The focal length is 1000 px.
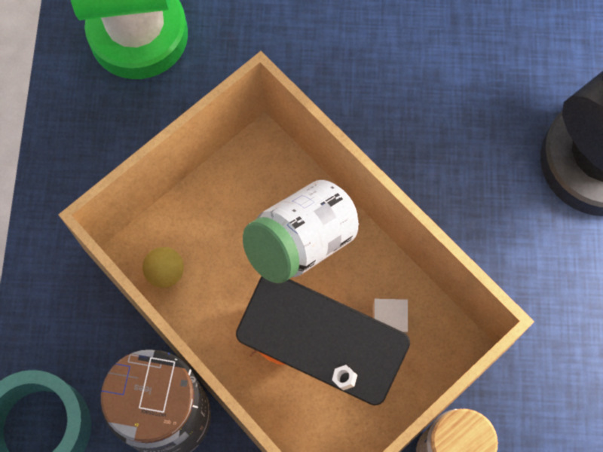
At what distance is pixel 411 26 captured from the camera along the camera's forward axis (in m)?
1.151

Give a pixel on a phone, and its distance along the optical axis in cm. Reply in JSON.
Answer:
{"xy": [322, 337], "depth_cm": 94.7}

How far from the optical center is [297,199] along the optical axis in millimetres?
935

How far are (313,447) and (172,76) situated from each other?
44.4 cm

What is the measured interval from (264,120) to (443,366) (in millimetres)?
335

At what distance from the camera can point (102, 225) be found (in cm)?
102.6

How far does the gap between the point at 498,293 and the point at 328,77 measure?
0.345 meters

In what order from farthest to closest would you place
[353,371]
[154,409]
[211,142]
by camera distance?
1. [211,142]
2. [353,371]
3. [154,409]

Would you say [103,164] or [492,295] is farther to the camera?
[103,164]

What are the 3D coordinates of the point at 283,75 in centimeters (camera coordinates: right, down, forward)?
(-1.8, -15.1, 100.0)

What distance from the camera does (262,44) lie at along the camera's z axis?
114.5 centimetres

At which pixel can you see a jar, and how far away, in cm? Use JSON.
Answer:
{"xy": [155, 403], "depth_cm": 87.5}

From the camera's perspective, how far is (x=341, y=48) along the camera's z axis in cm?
114.3

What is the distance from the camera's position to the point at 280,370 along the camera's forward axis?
1.024 metres

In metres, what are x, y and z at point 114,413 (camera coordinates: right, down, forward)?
(-0.164, 0.164, 0.873)

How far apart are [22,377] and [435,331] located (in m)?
0.419

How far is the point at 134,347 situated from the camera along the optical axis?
103.6 centimetres

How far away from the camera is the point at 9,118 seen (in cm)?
196.8

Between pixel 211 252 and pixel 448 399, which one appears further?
pixel 211 252
